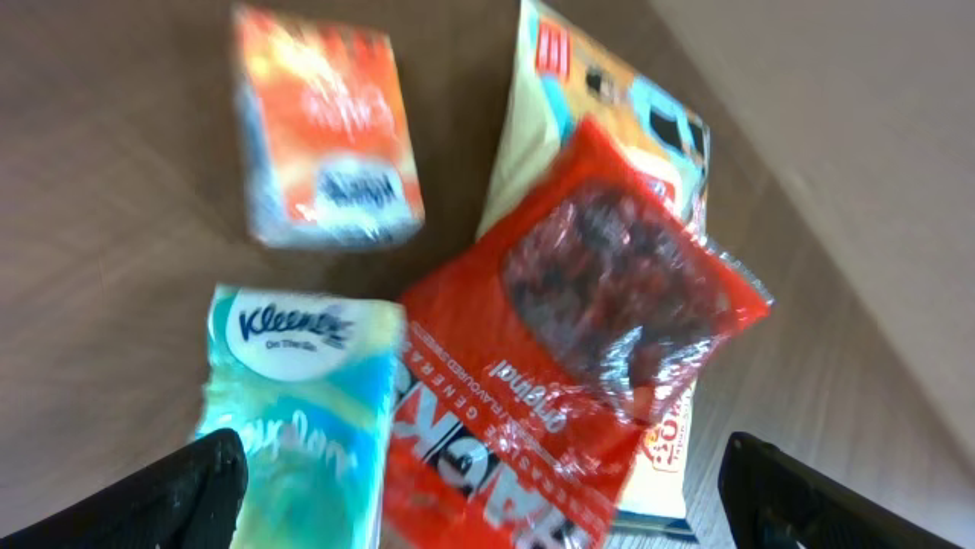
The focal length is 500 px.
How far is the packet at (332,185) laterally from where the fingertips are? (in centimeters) The lateral offset of the packet at (332,185) from the gripper fingertips is 5.0 cm to the left.
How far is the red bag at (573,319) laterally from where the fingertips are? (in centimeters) The lateral offset of the red bag at (573,319) from the gripper fingertips is 3.1 cm to the right.
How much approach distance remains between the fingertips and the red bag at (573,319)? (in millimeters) Only counting the approach direction, the red bag at (573,319) is forward of the fingertip plane by 76 mm.
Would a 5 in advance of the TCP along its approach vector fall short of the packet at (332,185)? No.
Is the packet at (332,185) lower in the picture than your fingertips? No.
